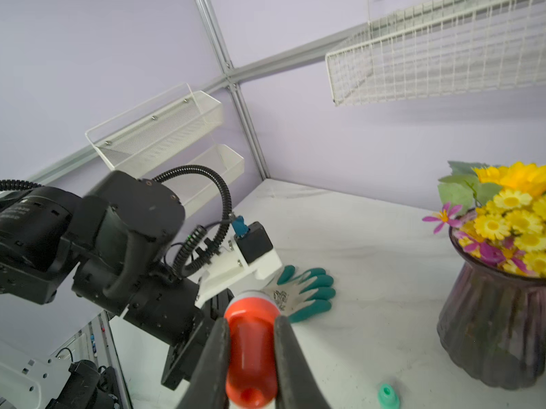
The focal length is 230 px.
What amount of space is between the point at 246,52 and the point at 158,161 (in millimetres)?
414

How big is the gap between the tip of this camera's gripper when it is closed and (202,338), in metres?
0.121

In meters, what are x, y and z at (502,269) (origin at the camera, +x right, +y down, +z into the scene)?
(0.213, 0.056, 0.239)

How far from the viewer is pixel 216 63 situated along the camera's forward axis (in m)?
0.745

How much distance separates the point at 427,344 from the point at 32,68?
3.007 feet

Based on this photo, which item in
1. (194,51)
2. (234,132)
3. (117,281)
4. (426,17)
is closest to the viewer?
(117,281)

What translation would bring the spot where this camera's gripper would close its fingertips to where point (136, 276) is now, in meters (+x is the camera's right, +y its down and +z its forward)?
(-0.096, 0.003, 0.072)

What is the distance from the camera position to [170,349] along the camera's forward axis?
21.3 cm

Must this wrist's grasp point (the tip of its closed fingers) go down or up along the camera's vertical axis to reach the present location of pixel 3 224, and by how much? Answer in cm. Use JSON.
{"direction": "up", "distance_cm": 3.5}

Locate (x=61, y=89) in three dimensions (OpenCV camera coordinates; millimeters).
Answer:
(-504, -257, 491)

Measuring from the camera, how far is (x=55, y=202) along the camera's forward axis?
18.1cm

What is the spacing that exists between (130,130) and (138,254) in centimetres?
57.4

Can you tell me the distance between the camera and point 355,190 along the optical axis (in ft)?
2.384

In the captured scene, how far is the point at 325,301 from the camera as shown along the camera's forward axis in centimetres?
47.3

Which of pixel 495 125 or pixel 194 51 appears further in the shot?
pixel 194 51

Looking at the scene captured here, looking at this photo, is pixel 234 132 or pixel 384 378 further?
pixel 234 132

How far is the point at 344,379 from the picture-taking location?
1.260 feet

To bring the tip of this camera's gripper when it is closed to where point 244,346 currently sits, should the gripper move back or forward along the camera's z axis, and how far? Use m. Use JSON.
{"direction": "back", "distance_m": 0.018}

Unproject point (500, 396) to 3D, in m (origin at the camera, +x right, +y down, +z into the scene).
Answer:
(0.287, 0.228, 0.329)

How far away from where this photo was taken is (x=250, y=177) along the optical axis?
0.956 metres

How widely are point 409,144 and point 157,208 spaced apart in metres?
0.568

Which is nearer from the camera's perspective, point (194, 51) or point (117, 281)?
point (117, 281)

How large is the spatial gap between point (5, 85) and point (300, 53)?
0.660m

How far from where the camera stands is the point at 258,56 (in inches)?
26.41

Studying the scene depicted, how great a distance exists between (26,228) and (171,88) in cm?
62.4

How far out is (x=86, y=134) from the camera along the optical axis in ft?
1.729

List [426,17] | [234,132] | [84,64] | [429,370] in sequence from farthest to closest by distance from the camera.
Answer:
[234,132] > [84,64] > [426,17] > [429,370]
